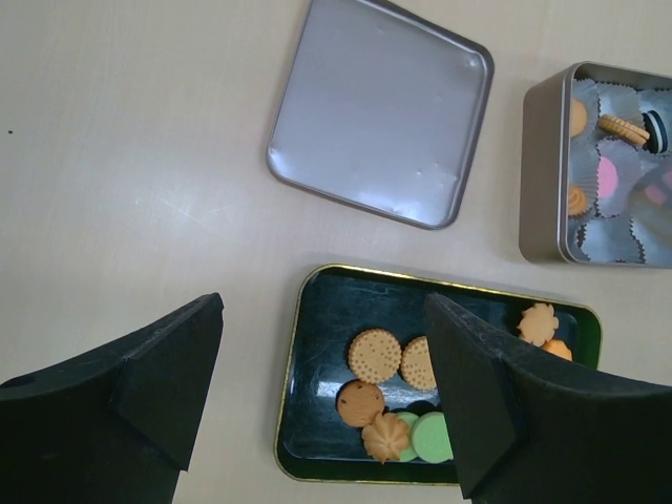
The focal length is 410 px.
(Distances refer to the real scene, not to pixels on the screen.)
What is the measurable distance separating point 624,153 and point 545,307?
0.594ft

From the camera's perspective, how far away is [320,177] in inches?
14.12

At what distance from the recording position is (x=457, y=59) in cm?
39.1

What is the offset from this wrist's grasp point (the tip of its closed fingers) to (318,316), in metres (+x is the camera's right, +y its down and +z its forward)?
(-0.012, 0.035, 0.209)

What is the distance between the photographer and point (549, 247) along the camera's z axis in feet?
1.223

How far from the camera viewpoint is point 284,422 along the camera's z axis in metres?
0.348

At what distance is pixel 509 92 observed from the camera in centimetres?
40.8

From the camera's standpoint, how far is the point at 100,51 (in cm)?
31.7

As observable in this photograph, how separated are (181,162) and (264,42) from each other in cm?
12.5

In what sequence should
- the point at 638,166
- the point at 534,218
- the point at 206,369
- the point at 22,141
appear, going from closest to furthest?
the point at 206,369
the point at 22,141
the point at 534,218
the point at 638,166

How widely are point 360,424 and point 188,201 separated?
0.240 metres

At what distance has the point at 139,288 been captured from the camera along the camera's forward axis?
12.77 inches

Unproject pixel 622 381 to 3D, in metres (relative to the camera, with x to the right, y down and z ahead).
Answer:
(0.049, 0.021, 0.071)

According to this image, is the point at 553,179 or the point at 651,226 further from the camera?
the point at 651,226

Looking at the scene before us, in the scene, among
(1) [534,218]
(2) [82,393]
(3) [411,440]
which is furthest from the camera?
(1) [534,218]

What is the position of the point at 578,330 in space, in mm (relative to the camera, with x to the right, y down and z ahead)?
(249, 75, 425)

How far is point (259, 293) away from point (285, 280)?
24 mm

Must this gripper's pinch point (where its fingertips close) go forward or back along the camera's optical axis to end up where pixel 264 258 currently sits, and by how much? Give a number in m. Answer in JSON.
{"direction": "forward", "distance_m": 0.199}

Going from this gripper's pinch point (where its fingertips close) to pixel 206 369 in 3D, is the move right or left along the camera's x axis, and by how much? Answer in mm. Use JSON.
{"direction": "left", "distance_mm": 37}

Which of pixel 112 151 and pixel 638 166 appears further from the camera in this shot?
pixel 638 166

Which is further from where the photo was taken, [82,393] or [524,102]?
[524,102]

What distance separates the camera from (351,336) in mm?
366

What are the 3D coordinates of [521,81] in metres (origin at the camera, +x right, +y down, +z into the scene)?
(0.184, -0.178, 0.412)

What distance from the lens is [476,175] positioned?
1.311ft

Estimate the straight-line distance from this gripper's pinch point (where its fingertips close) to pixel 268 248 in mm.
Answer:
209

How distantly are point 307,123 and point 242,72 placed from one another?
0.068 meters

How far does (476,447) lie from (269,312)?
270mm
